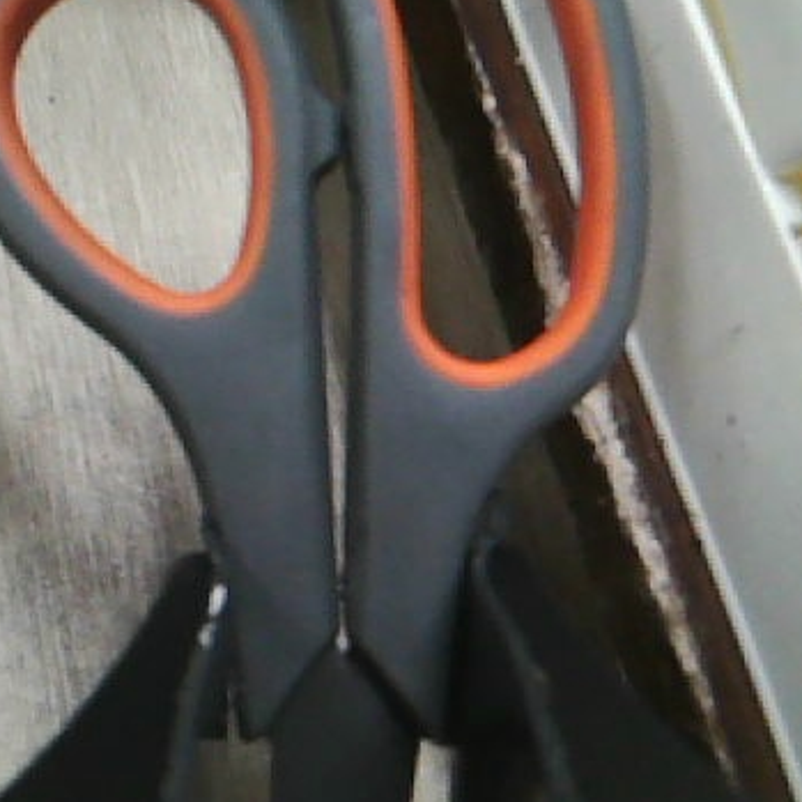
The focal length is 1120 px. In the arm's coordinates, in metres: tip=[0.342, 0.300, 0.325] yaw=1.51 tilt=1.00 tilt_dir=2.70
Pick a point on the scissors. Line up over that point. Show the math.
Scissors: at (302, 265)
Where the gripper would land: (337, 638)
Error right in the image ≈ -0.015 m
Error up in the image ≈ 0.030 m
Image right, in the arm's axes = (cos(yaw), sin(yaw)) = (cos(1.51), sin(1.51)) = (0.061, 0.998)
Image up, in the arm's axes = (-sin(yaw), cos(yaw)) = (-0.998, 0.061)
Move = error right × image right + error up × image up = -0.015 × (0.061, 0.998) + 0.030 × (-0.998, 0.061) = (-0.031, -0.013) m
Goal = tip + move = (0.342, 0.300) + (-0.031, -0.013) = (0.311, 0.287) m
Distance to move = √((-0.031)² + (-0.013)²) = 0.034 m
Lined up to begin with (within 0.02 m)? 0.034 ≥ 0.02, so no
